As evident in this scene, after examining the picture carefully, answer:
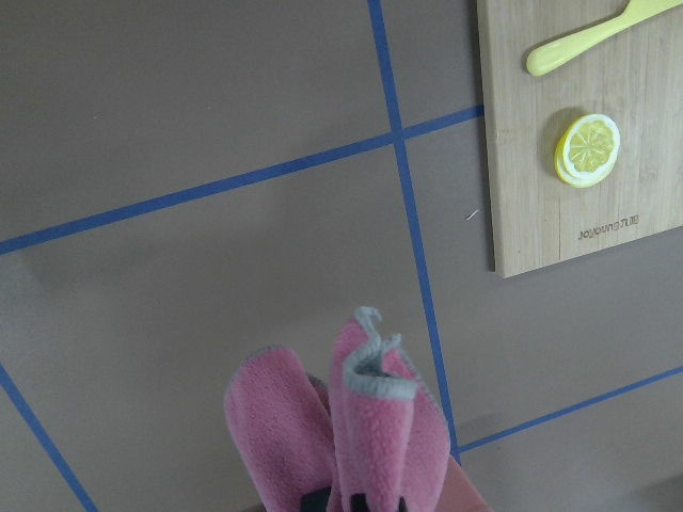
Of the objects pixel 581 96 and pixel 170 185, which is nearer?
pixel 170 185

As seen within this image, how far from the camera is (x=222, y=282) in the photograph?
454mm

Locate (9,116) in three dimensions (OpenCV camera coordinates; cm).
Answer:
(-24.6, -10.5, 36.5)

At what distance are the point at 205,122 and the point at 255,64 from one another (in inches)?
2.38

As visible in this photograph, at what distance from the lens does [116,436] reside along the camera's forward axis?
49.0 centimetres

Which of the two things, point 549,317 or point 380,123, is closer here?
point 380,123

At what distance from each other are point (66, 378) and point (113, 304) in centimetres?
8.7

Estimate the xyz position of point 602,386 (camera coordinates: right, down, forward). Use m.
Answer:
(0.327, 0.161, 0.622)

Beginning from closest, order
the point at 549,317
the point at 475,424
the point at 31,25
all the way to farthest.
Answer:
the point at 31,25 < the point at 549,317 < the point at 475,424

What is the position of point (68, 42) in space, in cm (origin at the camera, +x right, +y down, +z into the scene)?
(-19.7, -15.6, 35.6)

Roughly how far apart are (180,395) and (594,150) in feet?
1.489

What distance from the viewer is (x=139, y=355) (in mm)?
463

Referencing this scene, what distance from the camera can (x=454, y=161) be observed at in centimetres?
46.0

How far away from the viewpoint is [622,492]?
2.356 ft

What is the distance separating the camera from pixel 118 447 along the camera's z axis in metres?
0.495

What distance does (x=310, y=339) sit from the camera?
499 mm

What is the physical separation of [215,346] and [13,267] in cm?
18.1

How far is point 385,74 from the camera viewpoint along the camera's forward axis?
41.5 cm

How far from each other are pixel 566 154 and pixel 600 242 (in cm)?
12.6

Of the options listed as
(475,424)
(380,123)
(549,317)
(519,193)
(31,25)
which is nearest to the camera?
(31,25)

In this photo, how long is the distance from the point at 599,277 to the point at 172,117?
46.9cm

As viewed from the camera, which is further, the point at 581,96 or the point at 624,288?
the point at 624,288

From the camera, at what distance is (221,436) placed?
51.9 centimetres
